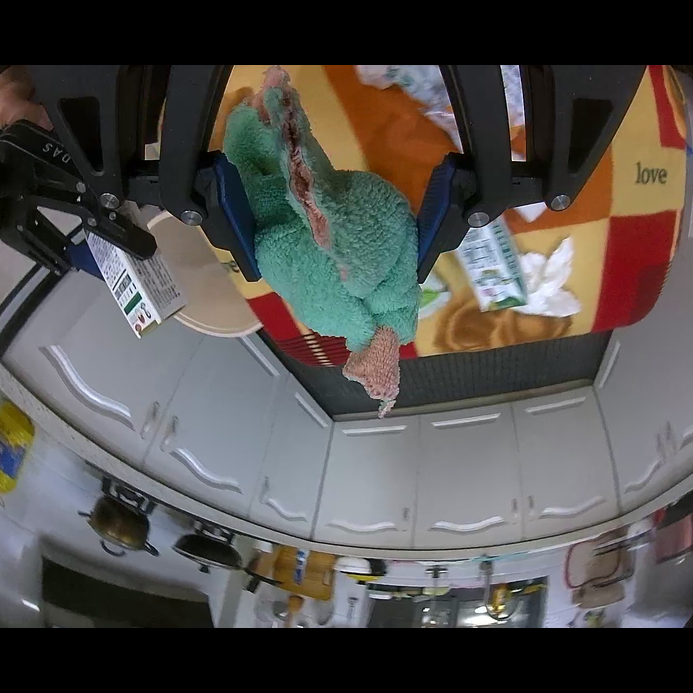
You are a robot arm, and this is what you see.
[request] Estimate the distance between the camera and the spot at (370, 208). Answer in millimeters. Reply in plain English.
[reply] 78 millimeters from the camera.
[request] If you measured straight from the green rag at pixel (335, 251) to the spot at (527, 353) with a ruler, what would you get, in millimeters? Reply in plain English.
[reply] Around 1252 millimeters.
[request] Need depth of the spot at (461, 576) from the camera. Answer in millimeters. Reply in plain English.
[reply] Maybe 1132 millimeters.
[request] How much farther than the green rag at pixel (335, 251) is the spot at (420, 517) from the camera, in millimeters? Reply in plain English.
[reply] Around 985 millimeters deeper.
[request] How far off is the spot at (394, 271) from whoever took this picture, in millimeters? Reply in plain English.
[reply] Around 90 millimeters.
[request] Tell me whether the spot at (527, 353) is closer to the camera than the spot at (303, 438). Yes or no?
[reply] yes
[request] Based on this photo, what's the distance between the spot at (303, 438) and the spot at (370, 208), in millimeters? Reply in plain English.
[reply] ~1314 millimeters
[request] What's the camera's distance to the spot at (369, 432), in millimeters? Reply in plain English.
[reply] Approximately 1460 millimeters.
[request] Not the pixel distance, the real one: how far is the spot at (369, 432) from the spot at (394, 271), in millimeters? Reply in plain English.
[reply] It comes to 1449 millimeters.
